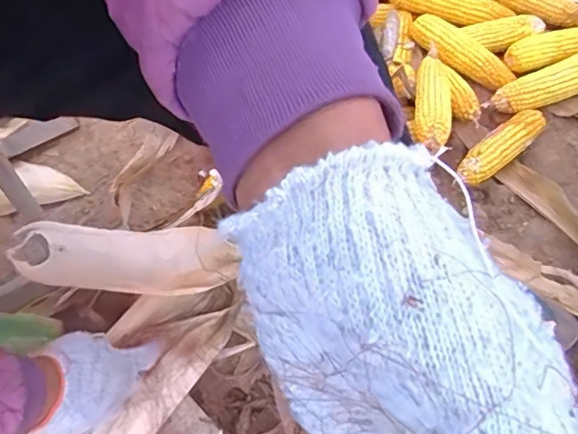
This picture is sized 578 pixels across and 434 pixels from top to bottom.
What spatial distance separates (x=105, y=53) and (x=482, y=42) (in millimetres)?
594

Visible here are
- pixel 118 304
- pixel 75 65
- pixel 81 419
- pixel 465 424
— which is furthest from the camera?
pixel 118 304

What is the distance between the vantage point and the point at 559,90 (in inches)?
25.68

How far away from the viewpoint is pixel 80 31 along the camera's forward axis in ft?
1.061

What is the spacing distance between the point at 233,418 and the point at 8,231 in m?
0.400

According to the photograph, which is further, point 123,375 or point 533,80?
point 533,80

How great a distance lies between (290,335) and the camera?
0.138m

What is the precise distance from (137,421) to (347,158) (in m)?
0.513

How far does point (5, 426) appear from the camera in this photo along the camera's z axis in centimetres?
35.9

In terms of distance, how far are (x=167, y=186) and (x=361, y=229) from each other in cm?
64.4

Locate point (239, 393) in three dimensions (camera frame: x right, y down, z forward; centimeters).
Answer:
(-5.9, 21.3, 63.7)

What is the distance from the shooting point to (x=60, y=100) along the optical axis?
350mm

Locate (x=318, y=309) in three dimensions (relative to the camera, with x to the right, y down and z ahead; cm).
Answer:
(0.7, 2.2, 12.4)

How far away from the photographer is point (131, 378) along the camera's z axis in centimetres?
51.3

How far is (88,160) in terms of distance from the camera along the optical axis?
757 millimetres

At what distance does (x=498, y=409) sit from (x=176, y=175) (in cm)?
67.9

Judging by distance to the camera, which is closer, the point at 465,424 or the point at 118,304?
the point at 465,424

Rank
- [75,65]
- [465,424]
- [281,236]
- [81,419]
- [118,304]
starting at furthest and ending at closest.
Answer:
[118,304], [81,419], [75,65], [281,236], [465,424]

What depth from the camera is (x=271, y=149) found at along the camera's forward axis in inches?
5.76

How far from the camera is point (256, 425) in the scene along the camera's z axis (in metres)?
0.612

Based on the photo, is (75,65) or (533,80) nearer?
(75,65)

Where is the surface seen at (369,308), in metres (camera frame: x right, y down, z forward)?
(0.018, 0.020, 0.112)
